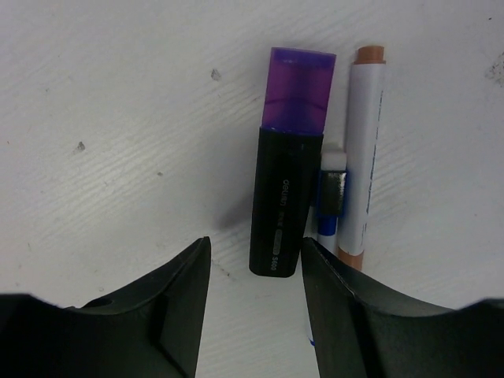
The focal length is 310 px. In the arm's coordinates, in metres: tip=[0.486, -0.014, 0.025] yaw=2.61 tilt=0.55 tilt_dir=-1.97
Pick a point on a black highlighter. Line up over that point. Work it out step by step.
Black highlighter: at (287, 205)
Going straight down, the gripper lands at: (255, 231)
Gap right in the picture ≈ 0.015 m
Gap up in the picture ≈ 0.016 m
Picture right, in the arm's axes = (cos(yaw), sin(yaw)) = (cos(2.61), sin(2.61)) = (-0.862, 0.507)
Picture up, in the arm's axes = (-sin(yaw), cos(yaw)) = (-0.507, -0.862)
Move = gap right · picture right + gap up · picture up = 0.015 · (-0.862, 0.507) + 0.016 · (-0.507, -0.862) = (-0.021, -0.006) m
New position = tip + move = (0.486, -0.014) + (-0.021, -0.006) = (0.465, -0.020) m
Length of the move = √((-0.021)² + (-0.006)²) = 0.022 m
Lined up before moving (within 0.02 m)? 0.022 ≥ 0.02, so no
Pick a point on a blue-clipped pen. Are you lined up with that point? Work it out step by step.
Blue-clipped pen: at (331, 201)
Going straight down, the gripper lands at: (255, 231)
Gap right in the picture ≈ 0.035 m
Gap up in the picture ≈ 0.017 m
Picture right, in the arm's axes = (cos(yaw), sin(yaw)) = (cos(2.61), sin(2.61)) = (-0.862, 0.507)
Picture up, in the arm's axes = (-sin(yaw), cos(yaw)) = (-0.507, -0.862)
Move = gap right · picture right + gap up · picture up = 0.035 · (-0.862, 0.507) + 0.017 · (-0.507, -0.862) = (-0.039, 0.003) m
New position = tip + move = (0.486, -0.014) + (-0.039, 0.003) = (0.447, -0.011) m
Length of the move = √((-0.039)² + 0.003²) = 0.039 m
Lined up (within 0.02 m)? 0.039 ≥ 0.02, so no
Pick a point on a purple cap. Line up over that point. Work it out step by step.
Purple cap: at (299, 87)
Going straight down, the gripper lands at: (255, 231)
Gap right in the picture ≈ 0.018 m
Gap up in the picture ≈ 0.065 m
Picture right, in the arm's axes = (cos(yaw), sin(yaw)) = (cos(2.61), sin(2.61)) = (-0.862, 0.507)
Picture up, in the arm's axes = (-sin(yaw), cos(yaw)) = (-0.507, -0.862)
Move = gap right · picture right + gap up · picture up = 0.018 · (-0.862, 0.507) + 0.065 · (-0.507, -0.862) = (-0.048, -0.047) m
New position = tip + move = (0.486, -0.014) + (-0.048, -0.047) = (0.438, -0.061) m
Length of the move = √((-0.048)² + (-0.047)²) = 0.067 m
Lined up before moving (within 0.02 m)? 0.067 ≥ 0.02, so no
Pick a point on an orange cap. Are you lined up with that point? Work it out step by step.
Orange cap: at (370, 54)
Going straight down, the gripper lands at: (255, 231)
Gap right in the picture ≈ 0.047 m
Gap up in the picture ≈ 0.078 m
Picture right, in the arm's axes = (cos(yaw), sin(yaw)) = (cos(2.61), sin(2.61)) = (-0.862, 0.507)
Picture up, in the arm's axes = (-sin(yaw), cos(yaw)) = (-0.507, -0.862)
Move = gap right · picture right + gap up · picture up = 0.047 · (-0.862, 0.507) + 0.078 · (-0.507, -0.862) = (-0.080, -0.043) m
New position = tip + move = (0.486, -0.014) + (-0.080, -0.043) = (0.406, -0.057) m
Length of the move = √((-0.080)² + (-0.043)²) = 0.091 m
Lined up (within 0.02 m)? 0.091 ≥ 0.02, so no
